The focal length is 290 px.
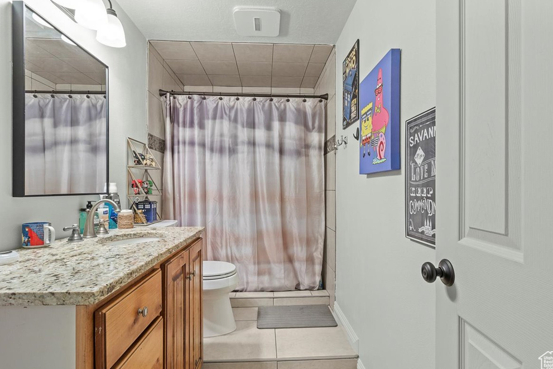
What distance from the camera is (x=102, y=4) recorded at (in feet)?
4.63

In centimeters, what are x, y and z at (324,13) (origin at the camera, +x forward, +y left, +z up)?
(207, -34, 121)

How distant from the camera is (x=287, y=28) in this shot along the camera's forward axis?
226 cm

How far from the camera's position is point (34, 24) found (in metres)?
1.21

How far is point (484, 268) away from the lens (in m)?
0.59

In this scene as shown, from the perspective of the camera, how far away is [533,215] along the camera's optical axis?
0.48 meters

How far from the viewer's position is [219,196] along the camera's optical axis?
9.04 ft

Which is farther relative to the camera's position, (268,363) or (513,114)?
(268,363)

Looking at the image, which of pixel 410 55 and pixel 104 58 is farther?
pixel 104 58

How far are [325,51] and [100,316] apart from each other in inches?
103

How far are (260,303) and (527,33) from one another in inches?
101

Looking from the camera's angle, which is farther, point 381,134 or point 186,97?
point 186,97

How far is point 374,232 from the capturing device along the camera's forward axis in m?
1.56

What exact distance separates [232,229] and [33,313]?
215 centimetres

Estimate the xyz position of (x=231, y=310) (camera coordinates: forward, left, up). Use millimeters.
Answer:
(2239, 344, -957)

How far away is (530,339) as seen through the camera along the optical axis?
472mm

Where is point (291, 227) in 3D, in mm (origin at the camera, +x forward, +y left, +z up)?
(2810, -144, -411)

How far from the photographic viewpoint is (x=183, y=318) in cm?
133

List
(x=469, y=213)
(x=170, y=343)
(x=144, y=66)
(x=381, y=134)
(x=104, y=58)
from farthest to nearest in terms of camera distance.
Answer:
(x=144, y=66), (x=104, y=58), (x=381, y=134), (x=170, y=343), (x=469, y=213)

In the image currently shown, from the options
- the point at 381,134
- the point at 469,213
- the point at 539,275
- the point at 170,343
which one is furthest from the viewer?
the point at 381,134

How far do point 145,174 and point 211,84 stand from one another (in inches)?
58.0

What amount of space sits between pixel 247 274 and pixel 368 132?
180cm

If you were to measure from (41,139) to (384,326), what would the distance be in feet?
5.75
